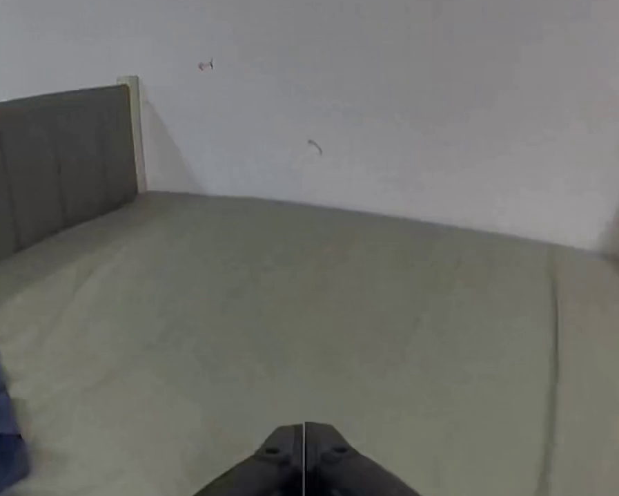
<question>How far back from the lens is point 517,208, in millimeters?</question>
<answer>Depth: 936 millimeters.</answer>
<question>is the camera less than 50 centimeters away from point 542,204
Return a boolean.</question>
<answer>False</answer>
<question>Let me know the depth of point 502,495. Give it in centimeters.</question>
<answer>About 29.5 centimeters.</answer>
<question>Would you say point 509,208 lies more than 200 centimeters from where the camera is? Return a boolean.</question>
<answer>False</answer>
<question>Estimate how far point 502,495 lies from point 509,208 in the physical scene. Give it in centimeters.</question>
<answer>Straight line: 80.5 centimeters.</answer>
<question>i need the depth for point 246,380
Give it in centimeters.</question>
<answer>Looks like 44.4 centimeters.</answer>
